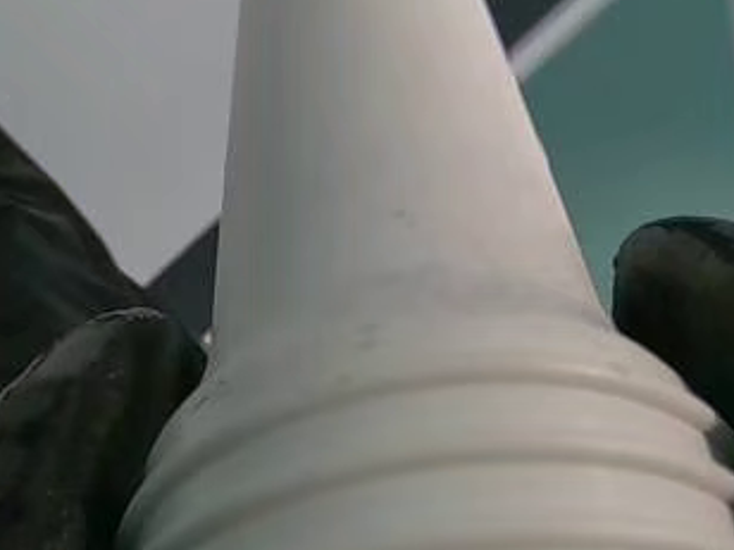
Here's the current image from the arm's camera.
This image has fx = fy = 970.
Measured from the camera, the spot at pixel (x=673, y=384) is 69 mm away.
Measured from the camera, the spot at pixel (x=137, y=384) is 77 mm away.
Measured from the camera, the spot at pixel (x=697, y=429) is 69 mm away.
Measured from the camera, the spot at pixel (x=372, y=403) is 64 mm away.
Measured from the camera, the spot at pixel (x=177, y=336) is 90 mm away.
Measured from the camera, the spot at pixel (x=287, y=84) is 91 mm away.
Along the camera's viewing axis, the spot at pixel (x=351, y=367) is 65 mm out.
